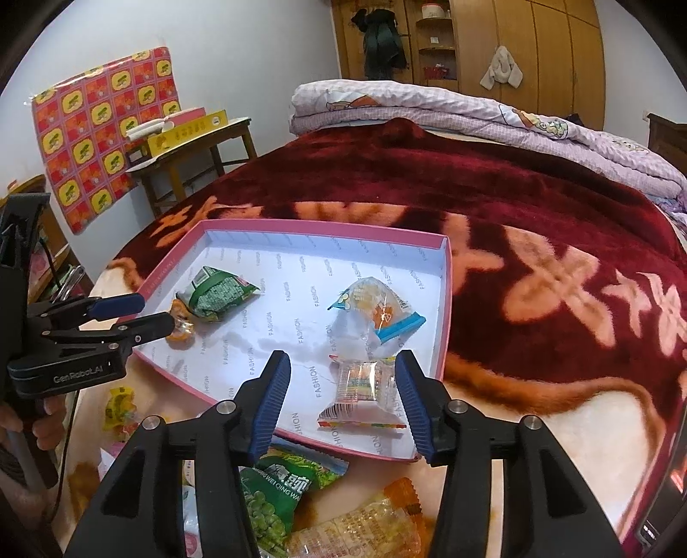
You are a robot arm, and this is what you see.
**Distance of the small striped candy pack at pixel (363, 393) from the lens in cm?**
13.8

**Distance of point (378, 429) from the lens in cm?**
14.2

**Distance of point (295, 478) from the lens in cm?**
10.2

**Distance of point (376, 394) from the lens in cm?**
13.7

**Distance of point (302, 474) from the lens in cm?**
10.5

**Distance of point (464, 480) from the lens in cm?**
4.6

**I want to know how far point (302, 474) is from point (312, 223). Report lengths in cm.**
20.5

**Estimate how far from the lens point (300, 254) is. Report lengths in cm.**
25.8

